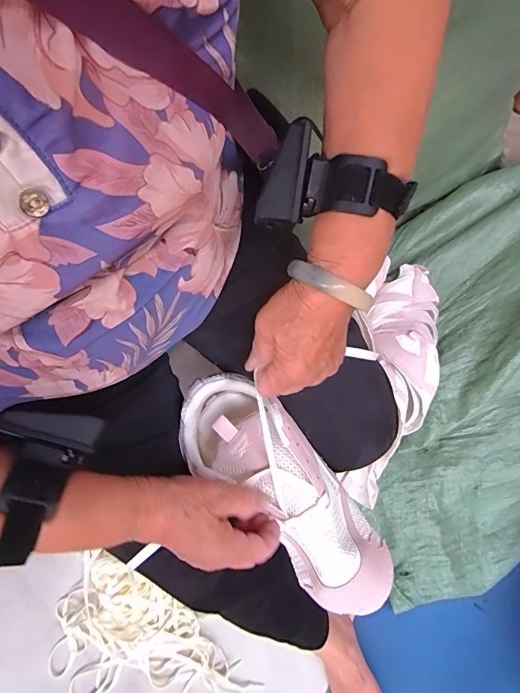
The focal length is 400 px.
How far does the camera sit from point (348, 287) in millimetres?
270

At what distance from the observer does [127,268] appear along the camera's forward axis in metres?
0.276

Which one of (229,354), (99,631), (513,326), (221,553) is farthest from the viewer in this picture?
(513,326)

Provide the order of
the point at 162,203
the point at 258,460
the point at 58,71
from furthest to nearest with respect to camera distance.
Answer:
the point at 258,460 → the point at 162,203 → the point at 58,71

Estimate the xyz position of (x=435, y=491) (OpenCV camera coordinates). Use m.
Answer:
(0.299, 0.247, 0.680)

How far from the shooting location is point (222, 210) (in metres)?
0.319

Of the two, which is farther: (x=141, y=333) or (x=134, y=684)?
(x=134, y=684)

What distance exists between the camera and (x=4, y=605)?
2.032ft

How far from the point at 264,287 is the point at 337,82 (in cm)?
18.5

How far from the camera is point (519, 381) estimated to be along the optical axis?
69.9 cm

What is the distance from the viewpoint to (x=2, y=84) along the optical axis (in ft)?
0.474

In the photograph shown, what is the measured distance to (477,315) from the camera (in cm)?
72.0

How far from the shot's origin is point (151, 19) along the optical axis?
0.566 ft

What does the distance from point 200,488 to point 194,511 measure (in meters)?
0.016

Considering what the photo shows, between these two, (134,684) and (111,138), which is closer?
(111,138)

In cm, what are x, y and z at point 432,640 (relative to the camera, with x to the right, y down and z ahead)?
(27.8, 47.5, 64.5)

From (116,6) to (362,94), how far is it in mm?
143

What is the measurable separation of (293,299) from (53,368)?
0.606 ft

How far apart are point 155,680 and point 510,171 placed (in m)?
1.044

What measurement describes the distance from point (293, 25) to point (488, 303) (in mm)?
541

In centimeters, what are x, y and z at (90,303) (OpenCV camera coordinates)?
(-11.7, -3.0, 27.7)

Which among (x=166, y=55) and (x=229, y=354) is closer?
(x=166, y=55)

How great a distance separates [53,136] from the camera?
6.51 inches
